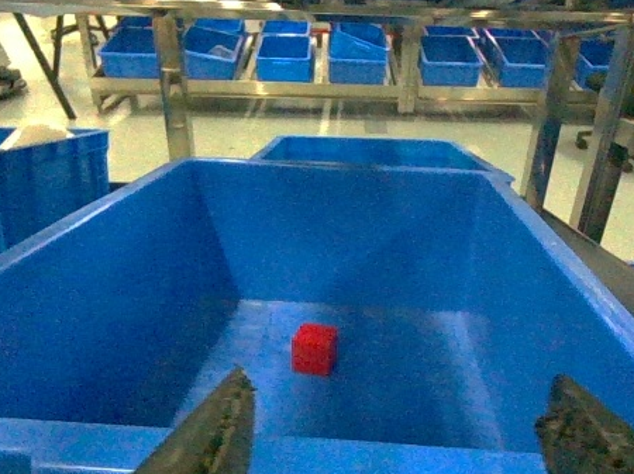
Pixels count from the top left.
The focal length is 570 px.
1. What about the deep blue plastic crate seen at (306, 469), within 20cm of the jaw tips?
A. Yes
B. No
A
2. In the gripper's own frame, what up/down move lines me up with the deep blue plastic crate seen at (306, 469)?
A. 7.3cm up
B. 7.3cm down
B
